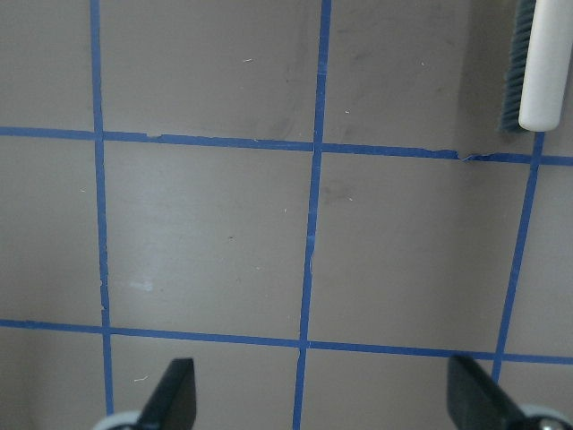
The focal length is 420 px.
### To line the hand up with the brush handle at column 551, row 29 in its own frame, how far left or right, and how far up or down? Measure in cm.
The gripper should go 22 centimeters to the right and 20 centimeters up.

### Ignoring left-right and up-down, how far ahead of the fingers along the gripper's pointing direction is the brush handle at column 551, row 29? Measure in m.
Roughly 0.23 meters ahead of the tips.

